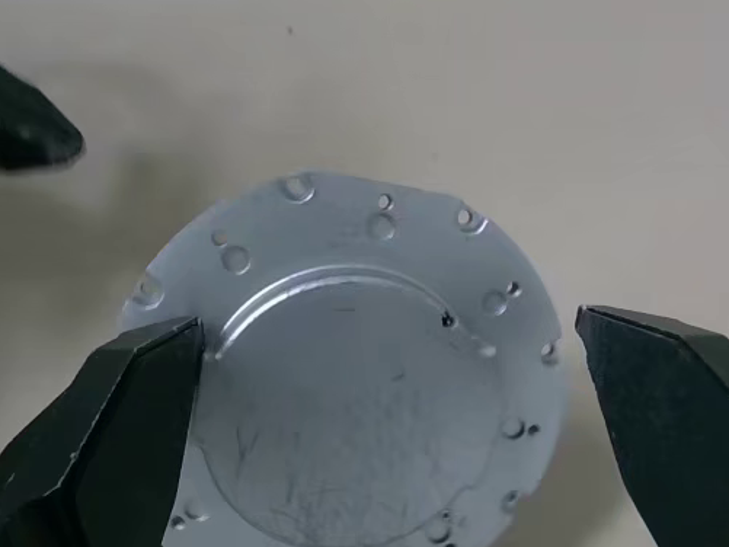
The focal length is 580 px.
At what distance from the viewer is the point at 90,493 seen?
5.9 cm

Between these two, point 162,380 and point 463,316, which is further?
point 463,316

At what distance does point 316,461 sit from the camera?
98mm

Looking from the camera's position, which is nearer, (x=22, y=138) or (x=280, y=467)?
(x=280, y=467)

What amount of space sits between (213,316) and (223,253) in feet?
0.036

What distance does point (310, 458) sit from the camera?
9.8 cm

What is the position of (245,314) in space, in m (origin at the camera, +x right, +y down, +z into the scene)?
(-0.021, 0.007, 0.098)

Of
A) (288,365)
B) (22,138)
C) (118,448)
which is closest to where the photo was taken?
(118,448)

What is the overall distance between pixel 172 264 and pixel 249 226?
0.015 metres

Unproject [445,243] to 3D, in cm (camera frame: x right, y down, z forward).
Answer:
(1.4, -0.5, 10.2)

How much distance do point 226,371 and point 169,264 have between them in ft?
0.070

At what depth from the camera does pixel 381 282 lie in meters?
0.099

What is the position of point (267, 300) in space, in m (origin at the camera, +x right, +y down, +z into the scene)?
(-0.017, 0.005, 0.098)

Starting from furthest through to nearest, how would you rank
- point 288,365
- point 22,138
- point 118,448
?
point 22,138
point 288,365
point 118,448

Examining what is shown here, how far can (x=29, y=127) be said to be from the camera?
0.448 feet

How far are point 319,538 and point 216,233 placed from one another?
0.056 meters

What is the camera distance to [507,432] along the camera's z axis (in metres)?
0.102

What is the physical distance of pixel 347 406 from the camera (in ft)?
0.322

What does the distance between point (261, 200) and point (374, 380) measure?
37 millimetres

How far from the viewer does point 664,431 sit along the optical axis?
80 mm

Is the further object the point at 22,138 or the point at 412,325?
the point at 22,138

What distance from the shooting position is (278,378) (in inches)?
3.81

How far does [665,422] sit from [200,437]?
0.234 ft
